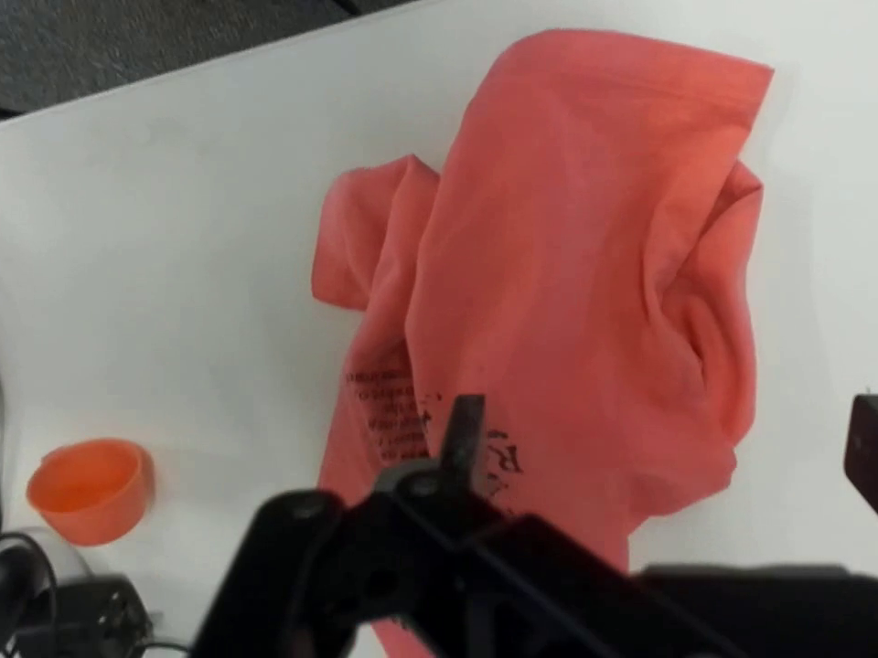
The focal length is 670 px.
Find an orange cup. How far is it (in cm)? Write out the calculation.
Position in the image: (90, 485)
Endpoints: (80, 442), (105, 543)
Apparent size = √((105 - 80)² + (543 - 442)²) = 104 px
True size ≈ 6.3 cm
Depth = focal length × true size / apparent size = 670 × 6.3 / 104 = 40.6 cm
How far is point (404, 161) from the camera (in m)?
0.314
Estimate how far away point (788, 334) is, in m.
0.360
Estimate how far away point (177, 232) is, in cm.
36.0
